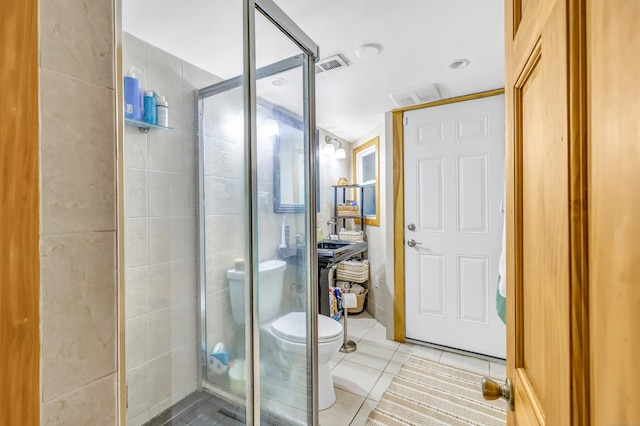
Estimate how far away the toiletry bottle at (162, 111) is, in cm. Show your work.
Edges: (162, 96), (162, 127)
Physical size ≈ 15.8 cm
Size in pixels = 127 - 96 = 31 px
Focal length ≈ 290 px
Distance from the camera = focal length · physical size / size in pixels = 290 · 15.8 / 31 = 147.8 cm
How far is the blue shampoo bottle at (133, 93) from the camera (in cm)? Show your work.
Edges: (132, 66), (134, 119)
Physical size ≈ 24.5 cm
Size in pixels = √((134 - 132)² + (119 - 66)²) = 53 px
Distance from the camera = focal length · physical size / size in pixels = 290 · 24.5 / 53 = 134.1 cm
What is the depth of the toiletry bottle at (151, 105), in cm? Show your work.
Edges: (150, 90), (150, 124)
Physical size ≈ 16.4 cm
Size in pixels = 124 - 90 = 34 px
Distance from the camera = focal length · physical size / size in pixels = 290 · 16.4 / 34 = 139.9 cm
